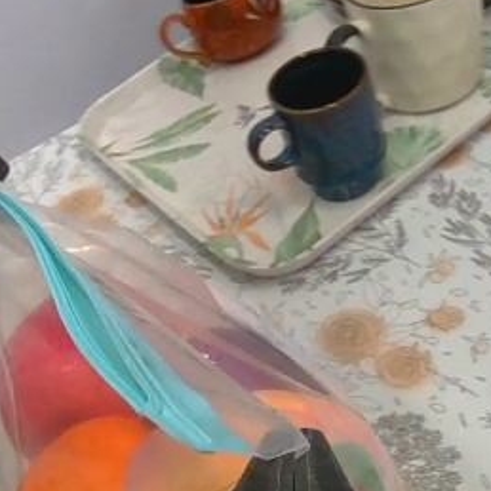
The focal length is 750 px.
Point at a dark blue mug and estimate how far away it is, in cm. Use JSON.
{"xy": [322, 96], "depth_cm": 48.1}
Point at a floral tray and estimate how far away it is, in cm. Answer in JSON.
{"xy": [170, 130], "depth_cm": 61.2}
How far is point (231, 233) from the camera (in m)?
0.514
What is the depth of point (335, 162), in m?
0.469
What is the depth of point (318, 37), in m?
0.630
